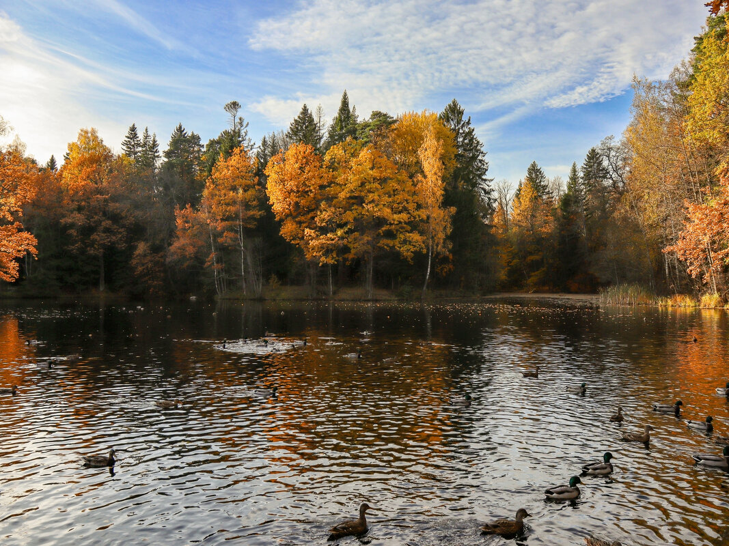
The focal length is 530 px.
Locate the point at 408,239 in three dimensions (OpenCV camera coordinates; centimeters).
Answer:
(552, -430, 6792)

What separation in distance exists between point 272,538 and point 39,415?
37.3 ft

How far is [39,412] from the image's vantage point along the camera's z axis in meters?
16.9

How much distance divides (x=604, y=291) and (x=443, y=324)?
4091 cm

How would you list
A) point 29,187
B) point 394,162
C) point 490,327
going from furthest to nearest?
point 394,162, point 29,187, point 490,327

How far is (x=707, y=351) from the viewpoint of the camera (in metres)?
27.9

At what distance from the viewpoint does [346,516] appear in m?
10.1

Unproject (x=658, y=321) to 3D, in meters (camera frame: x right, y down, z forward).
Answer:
(23.36, 3.88, 42.98)

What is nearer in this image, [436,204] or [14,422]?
[14,422]

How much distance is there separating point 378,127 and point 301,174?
1444 centimetres

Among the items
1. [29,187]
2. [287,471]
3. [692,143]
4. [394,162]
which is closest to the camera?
[287,471]

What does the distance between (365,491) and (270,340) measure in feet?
74.5

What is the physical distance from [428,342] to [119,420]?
20.1 metres

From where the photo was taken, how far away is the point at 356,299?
69.6 meters

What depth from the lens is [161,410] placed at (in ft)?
56.9

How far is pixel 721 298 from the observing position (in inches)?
2083

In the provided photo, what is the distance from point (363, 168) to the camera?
65317mm

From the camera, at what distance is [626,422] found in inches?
633

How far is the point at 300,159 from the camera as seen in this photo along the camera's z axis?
65.9m

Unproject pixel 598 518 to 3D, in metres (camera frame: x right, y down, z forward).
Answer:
(4.38, 4.61, 10.12)

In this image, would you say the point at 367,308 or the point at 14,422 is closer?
the point at 14,422

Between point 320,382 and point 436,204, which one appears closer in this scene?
point 320,382

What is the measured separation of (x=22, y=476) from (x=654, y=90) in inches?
2511
